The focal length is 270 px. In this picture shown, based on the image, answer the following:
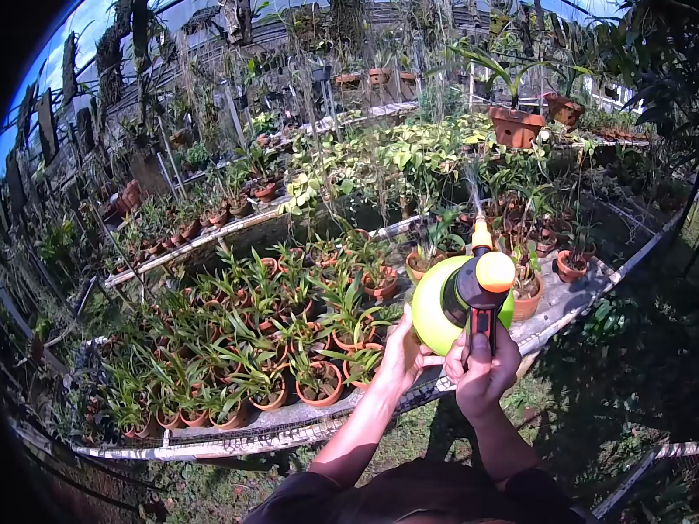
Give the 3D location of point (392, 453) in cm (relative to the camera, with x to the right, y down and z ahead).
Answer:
(18.7, 100.3, 113.7)

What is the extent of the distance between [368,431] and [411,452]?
1.078 metres

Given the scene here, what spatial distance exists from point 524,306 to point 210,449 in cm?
118.6

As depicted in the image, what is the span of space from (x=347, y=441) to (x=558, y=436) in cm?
136.9

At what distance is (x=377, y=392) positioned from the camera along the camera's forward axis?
0.372 m

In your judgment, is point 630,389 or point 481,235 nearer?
point 481,235

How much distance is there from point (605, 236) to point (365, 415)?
5.954ft

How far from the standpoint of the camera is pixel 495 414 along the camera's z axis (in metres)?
0.219

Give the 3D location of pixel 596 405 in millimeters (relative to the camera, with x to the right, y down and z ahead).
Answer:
(1368, 838, 864)

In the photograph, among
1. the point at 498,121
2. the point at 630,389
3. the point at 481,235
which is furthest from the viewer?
the point at 630,389

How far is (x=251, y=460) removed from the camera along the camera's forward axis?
1122 mm

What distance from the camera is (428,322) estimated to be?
12.36 inches

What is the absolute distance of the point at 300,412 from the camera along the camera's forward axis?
754 millimetres

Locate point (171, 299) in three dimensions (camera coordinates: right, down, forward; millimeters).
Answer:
(-892, 173, 1110)

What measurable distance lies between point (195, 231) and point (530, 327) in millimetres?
2054

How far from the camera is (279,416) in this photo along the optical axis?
29.67 inches

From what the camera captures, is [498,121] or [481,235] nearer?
[481,235]

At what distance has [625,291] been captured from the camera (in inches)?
35.03

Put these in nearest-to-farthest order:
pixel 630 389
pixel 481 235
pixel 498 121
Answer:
pixel 481 235 < pixel 498 121 < pixel 630 389

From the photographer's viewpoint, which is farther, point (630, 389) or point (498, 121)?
point (630, 389)

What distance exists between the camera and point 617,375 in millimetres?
892

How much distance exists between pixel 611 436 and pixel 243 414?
1791 millimetres

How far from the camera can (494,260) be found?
179 mm
